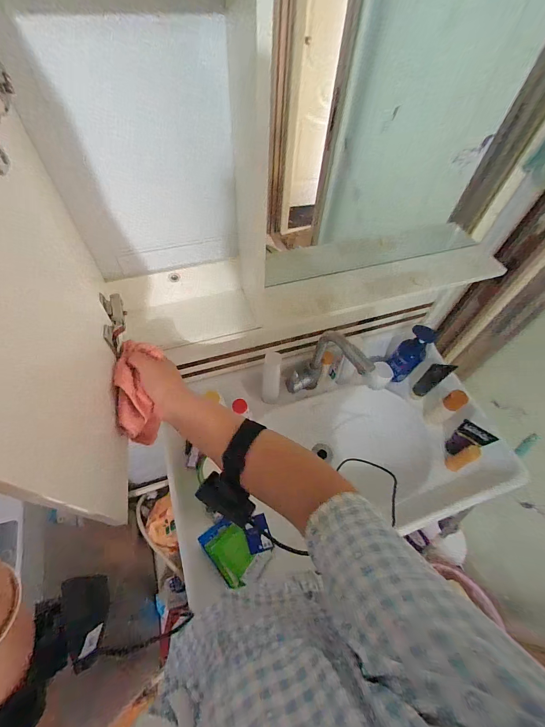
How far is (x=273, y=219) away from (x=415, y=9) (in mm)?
1717

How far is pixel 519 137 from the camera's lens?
2.221 ft

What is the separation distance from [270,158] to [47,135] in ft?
7.17

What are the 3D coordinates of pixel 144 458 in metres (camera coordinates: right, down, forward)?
(-0.523, 0.388, 1.248)

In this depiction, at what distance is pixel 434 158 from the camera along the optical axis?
0.92 m

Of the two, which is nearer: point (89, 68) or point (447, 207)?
point (89, 68)

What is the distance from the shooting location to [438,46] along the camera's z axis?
0.83 metres

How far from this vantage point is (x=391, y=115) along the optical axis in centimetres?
102.5

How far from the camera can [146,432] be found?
420mm

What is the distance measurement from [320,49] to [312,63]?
0.08m

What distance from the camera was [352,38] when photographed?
3.594 feet

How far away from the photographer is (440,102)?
861mm

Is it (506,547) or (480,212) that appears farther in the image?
(506,547)

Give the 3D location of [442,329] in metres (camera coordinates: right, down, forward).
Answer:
(0.616, -0.124, 1.108)

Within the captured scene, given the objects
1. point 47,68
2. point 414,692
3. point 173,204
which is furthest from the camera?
point 173,204

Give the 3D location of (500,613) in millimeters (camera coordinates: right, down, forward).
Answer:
(771, 846, 1031)

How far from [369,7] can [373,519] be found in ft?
4.84

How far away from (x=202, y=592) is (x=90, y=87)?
2.484ft

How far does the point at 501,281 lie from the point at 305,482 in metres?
0.84

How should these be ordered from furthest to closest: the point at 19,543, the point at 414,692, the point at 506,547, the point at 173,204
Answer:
the point at 506,547 > the point at 19,543 > the point at 173,204 > the point at 414,692

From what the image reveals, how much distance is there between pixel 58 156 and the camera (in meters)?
0.34

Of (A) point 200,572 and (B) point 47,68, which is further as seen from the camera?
(A) point 200,572

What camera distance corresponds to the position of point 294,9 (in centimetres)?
160.3
